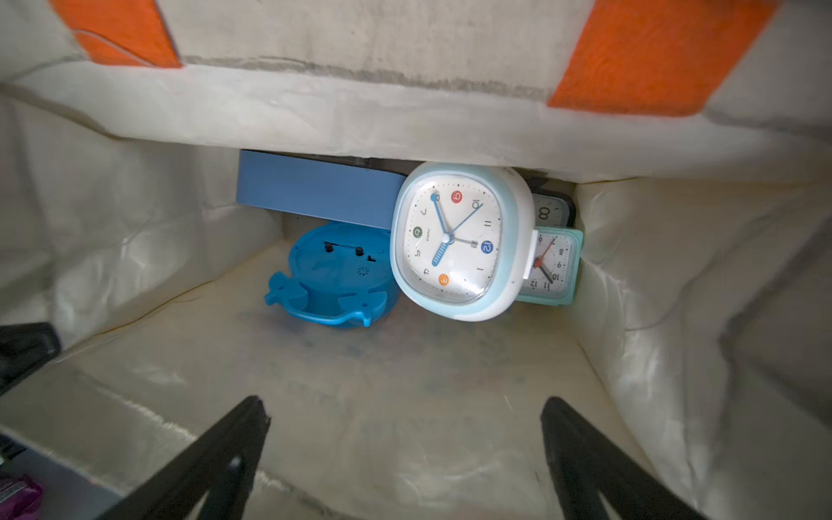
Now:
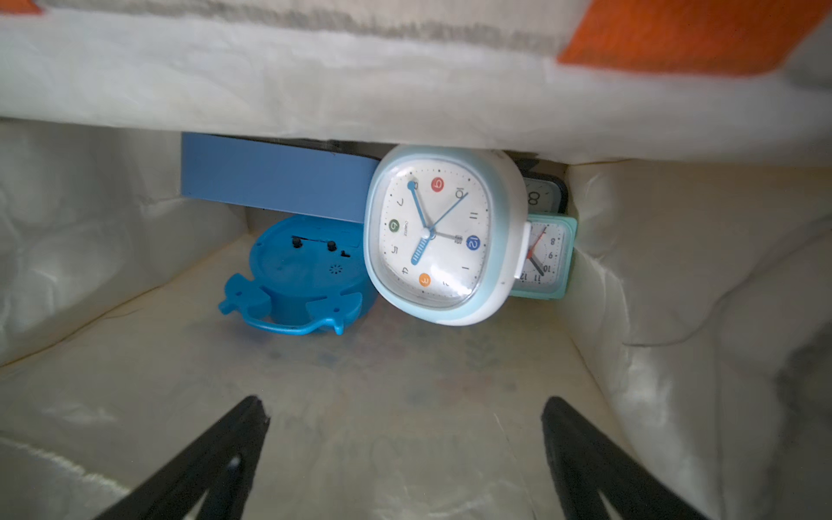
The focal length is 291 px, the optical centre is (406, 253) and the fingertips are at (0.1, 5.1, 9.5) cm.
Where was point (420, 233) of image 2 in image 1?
[441, 238]
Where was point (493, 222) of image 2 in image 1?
[504, 228]
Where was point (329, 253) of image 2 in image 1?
[357, 257]
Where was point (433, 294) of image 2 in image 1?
[450, 293]
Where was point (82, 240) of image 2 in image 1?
[164, 236]
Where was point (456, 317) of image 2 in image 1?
[470, 312]
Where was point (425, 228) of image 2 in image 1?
[445, 234]
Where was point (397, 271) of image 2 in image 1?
[419, 272]
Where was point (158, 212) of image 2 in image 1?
[215, 217]
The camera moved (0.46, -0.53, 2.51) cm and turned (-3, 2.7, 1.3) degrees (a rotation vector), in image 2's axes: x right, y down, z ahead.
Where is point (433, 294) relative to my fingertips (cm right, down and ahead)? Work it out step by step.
Same point in image 1: (450, 293)
Lens distortion: small, but non-square pixels can throw off triangulation
Depth ≈ 17.4 cm
Right of the camera ≈ 1.6 cm
Down from the camera ≈ 2.3 cm
From the fingertips = (right, down, depth) − fingertips = (1.6, 2.3, 17.4) − (0.1, 5.1, 9.5) = (1.5, -2.8, 7.9) cm
Is that point where the fingertips would close? no
